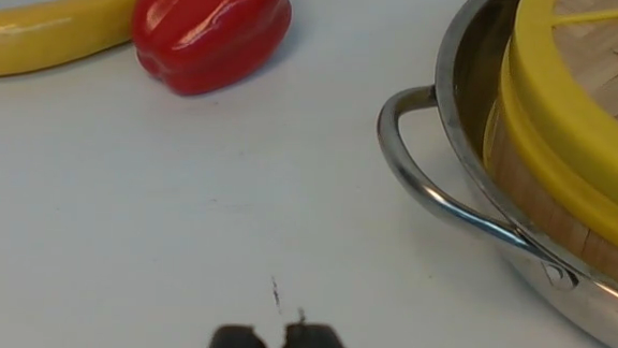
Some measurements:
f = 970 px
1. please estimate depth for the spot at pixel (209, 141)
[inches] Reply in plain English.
19.6 inches or so.
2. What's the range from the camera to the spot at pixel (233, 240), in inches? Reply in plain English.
Estimated at 17.6 inches.
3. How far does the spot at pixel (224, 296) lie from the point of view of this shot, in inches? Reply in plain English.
About 16.6 inches.
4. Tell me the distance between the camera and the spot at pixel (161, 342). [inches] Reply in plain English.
Approximately 15.9 inches.
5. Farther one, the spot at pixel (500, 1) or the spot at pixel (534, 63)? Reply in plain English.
The spot at pixel (500, 1) is deeper.
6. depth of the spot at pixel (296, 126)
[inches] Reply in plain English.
19.9 inches from the camera.
